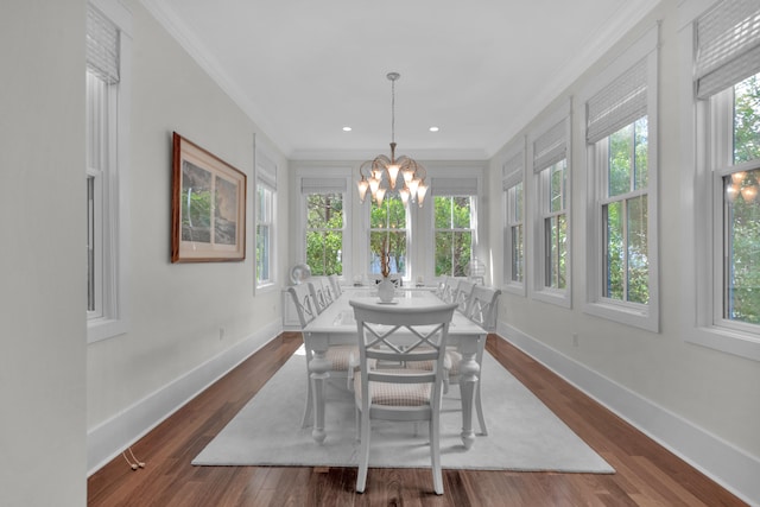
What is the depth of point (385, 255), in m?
3.336
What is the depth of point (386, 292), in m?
3.350
